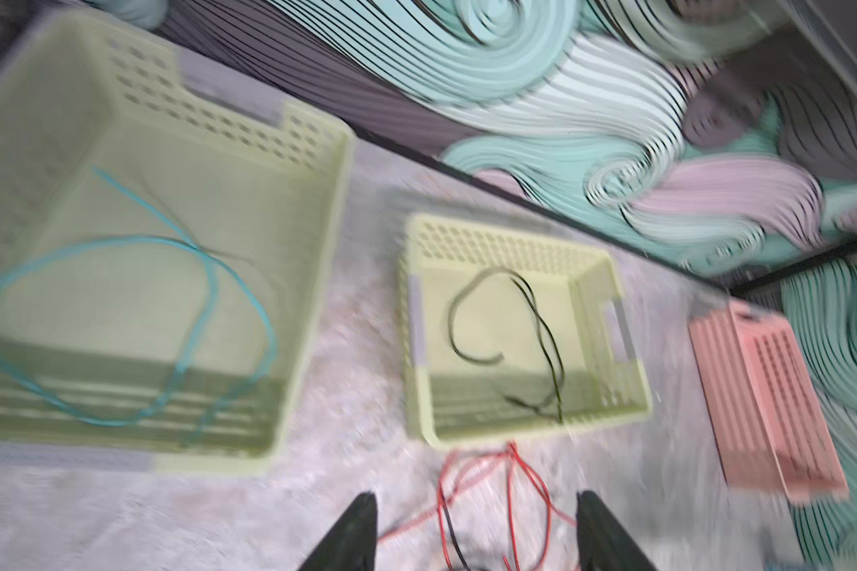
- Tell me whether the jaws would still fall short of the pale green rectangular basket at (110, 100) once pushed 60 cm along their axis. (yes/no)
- No
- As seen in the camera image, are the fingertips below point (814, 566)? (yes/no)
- No
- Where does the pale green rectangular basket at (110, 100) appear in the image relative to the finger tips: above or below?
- Above
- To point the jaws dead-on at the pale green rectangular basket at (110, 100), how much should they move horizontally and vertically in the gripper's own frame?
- Left: 318 mm / up: 108 mm
